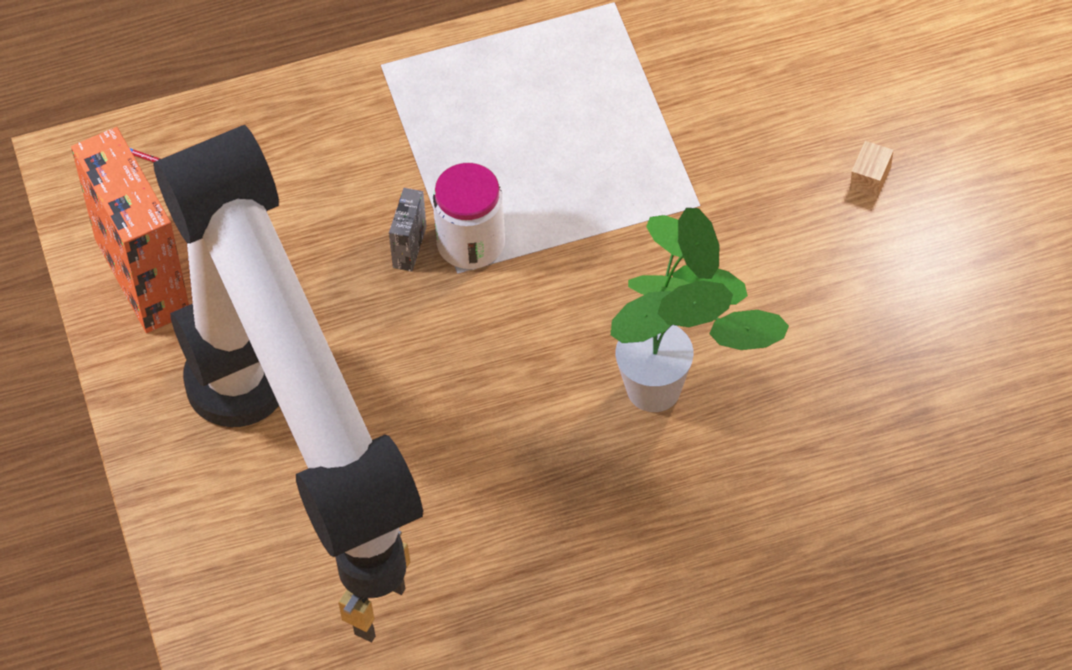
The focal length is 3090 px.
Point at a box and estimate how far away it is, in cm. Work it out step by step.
Location: (407, 229)
Edge pixels: (395, 268), (419, 191)
Apparent size = √((419 - 395)² + (268 - 191)²) = 81 px
Real size ≈ 10.6 cm
Distance = focal length · real size / apparent size = 3090 · 10.6 / 81 = 404.4 cm
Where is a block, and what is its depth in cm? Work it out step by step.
Location: (871, 169)
Edge pixels: (863, 193), (879, 146)
Apparent size = √((879 - 863)² + (193 - 146)²) = 50 px
Real size ≈ 6.4 cm
Distance = focal length · real size / apparent size = 3090 · 6.4 / 50 = 395.5 cm
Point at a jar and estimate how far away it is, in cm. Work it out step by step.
Location: (469, 215)
Edge pixels: (465, 162), (471, 268)
Apparent size = √((471 - 465)² + (268 - 162)²) = 106 px
Real size ≈ 14.0 cm
Distance = focal length · real size / apparent size = 3090 · 14.0 / 106 = 408.1 cm
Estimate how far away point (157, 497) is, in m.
3.786
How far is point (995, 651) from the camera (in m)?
3.649
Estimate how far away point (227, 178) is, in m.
3.320
